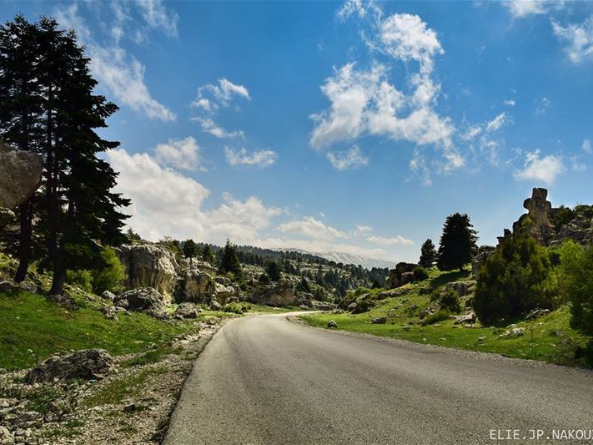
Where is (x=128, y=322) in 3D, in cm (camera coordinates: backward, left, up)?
(-2931, 1485, -886)

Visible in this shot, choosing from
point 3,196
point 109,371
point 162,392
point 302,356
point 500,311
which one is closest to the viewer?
point 162,392

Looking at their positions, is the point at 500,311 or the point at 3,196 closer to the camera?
the point at 3,196

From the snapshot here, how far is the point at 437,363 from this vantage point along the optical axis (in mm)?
16581

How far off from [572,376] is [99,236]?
36.1 meters

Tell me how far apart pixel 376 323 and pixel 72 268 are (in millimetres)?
40387

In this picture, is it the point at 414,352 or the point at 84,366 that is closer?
the point at 84,366

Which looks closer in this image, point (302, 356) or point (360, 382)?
point (360, 382)

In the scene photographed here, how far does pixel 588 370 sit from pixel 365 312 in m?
56.9

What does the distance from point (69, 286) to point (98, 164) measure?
46.9 ft

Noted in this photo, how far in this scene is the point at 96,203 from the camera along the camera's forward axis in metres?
32.6

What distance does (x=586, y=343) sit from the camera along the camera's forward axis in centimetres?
1800

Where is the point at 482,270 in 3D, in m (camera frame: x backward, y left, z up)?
(-38.54, -20.93, -5.47)

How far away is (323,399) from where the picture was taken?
33.9 feet

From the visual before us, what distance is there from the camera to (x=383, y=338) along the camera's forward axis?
30.0 m

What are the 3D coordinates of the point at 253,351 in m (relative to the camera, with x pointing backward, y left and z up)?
(-21.74, 2.78, -8.34)

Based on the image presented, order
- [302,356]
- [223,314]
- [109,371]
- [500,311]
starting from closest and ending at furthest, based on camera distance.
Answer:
[109,371] → [302,356] → [500,311] → [223,314]

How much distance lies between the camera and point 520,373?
14.2 metres

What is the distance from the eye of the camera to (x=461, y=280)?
65.8 metres

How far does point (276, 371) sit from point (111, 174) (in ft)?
96.3

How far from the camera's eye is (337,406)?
31.8 feet

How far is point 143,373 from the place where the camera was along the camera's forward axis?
1469 cm

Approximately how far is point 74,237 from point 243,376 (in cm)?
2472
